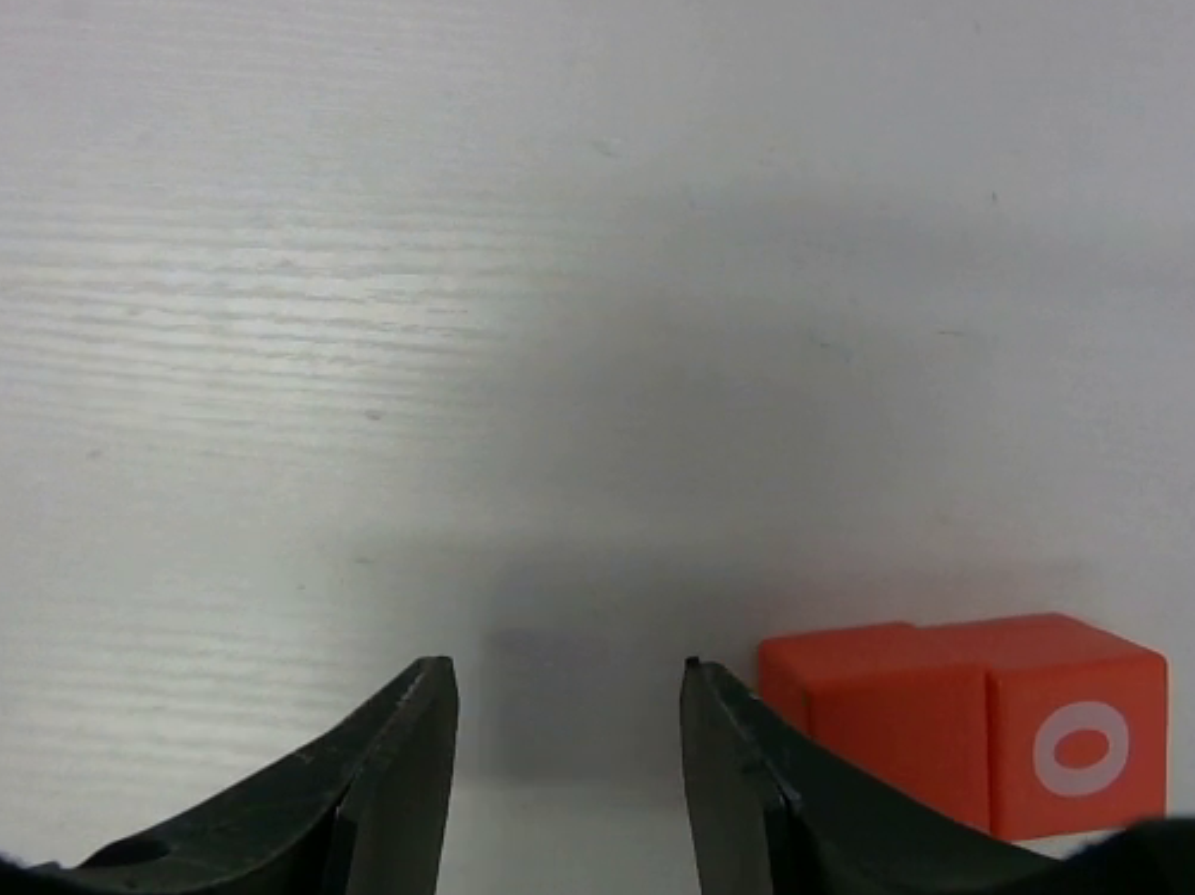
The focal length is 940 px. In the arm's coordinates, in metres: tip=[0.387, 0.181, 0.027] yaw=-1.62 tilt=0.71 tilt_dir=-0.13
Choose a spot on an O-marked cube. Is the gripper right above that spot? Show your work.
O-marked cube: at (967, 726)
Spot straight below the gripper: (558, 647)
Gap right in the image ~ 0.063 m
Gap up in the image ~ -0.008 m
Image right, in the arm's axes = (cos(yaw), sin(yaw)) = (cos(-1.62), sin(-1.62)) = (-0.049, -0.999)
Image up, in the arm's axes = (-sin(yaw), cos(yaw)) = (0.999, -0.049)
Move = gap right * image right + gap up * image up = 0.063 * (-0.049, -0.999) + (-0.008) * (0.999, -0.049) = (-0.011, -0.063) m
New position = tip + move = (0.387, 0.181) + (-0.011, -0.063) = (0.376, 0.118) m
Distance to move = sqrt((-0.011)**2 + (-0.063)**2) = 0.064 m
Lined up (within 0.02 m)? 0.064 >= 0.02, so no
